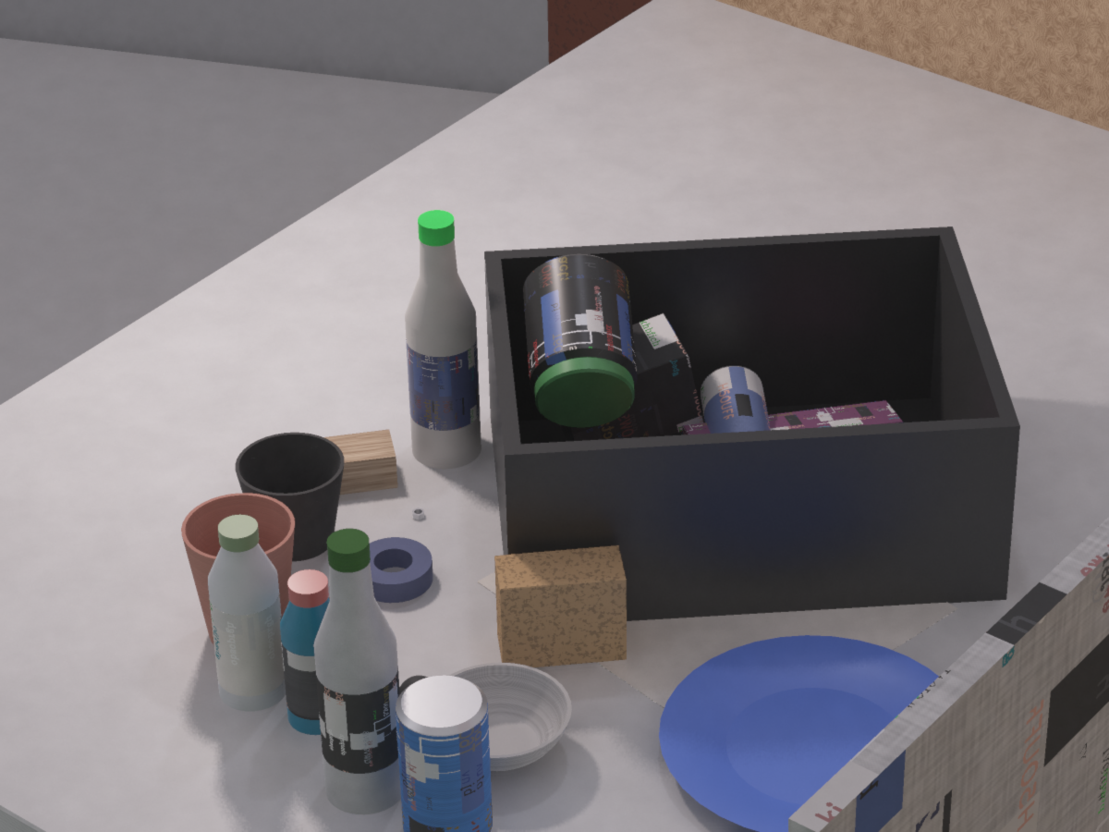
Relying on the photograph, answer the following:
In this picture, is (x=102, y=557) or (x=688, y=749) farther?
(x=102, y=557)

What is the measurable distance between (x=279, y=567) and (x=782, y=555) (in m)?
0.396

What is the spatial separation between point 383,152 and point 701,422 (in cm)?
230.3

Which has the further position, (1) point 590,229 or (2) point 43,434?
(1) point 590,229

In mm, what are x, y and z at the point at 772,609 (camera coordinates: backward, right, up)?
(-2521, 174, -155)

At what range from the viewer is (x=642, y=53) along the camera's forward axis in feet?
10.861

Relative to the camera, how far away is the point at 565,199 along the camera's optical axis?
10.058 ft

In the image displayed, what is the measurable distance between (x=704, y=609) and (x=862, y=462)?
0.183 m

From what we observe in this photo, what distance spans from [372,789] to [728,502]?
367 mm

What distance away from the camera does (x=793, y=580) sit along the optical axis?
2.506m

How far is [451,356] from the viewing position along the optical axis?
2.633 metres

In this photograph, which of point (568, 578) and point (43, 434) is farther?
point (43, 434)

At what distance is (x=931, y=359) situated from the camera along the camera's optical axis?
274.3 cm

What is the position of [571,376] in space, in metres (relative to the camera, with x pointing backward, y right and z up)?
(-2.520, 0.014, 0.031)

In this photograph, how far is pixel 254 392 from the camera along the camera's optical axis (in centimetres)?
279.9

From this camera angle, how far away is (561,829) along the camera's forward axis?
2317 mm

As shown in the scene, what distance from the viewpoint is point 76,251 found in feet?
15.305
